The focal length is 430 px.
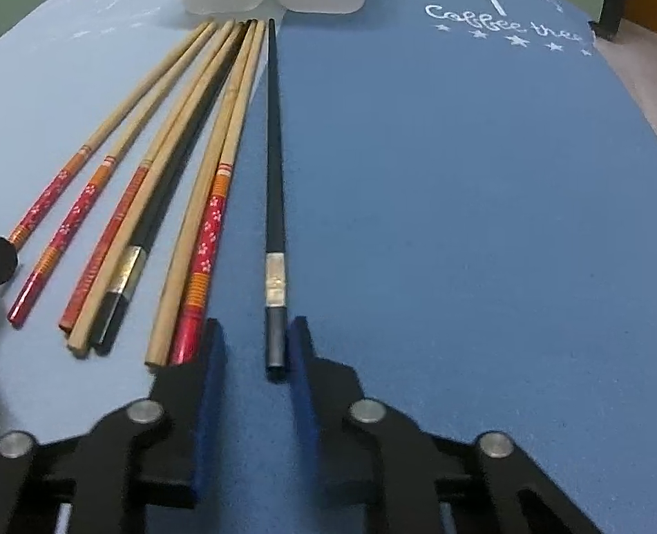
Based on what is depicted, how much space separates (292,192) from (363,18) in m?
0.174

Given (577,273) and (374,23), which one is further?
(374,23)

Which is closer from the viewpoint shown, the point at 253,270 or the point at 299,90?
the point at 253,270

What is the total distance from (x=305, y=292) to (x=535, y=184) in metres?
0.114

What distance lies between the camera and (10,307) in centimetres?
13.2

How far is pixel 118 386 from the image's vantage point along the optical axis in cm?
12.0

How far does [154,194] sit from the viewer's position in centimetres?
16.1

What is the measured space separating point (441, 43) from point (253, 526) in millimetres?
271

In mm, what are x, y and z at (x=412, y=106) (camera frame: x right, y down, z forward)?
(44, -79, 200)

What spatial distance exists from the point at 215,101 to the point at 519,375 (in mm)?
187

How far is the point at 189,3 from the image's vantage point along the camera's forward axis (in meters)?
0.268

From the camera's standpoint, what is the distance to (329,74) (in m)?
0.216

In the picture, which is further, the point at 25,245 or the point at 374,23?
the point at 374,23

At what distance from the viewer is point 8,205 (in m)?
0.163

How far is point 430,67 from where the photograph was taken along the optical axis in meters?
0.222

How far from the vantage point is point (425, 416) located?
119 millimetres

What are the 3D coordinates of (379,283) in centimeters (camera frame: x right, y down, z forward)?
(1.7, 0.6, 14.4)

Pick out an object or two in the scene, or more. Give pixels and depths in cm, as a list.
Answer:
- separate black chopstick (273,192): 16.0 cm
- darker blue mat (496,192): 16.8 cm
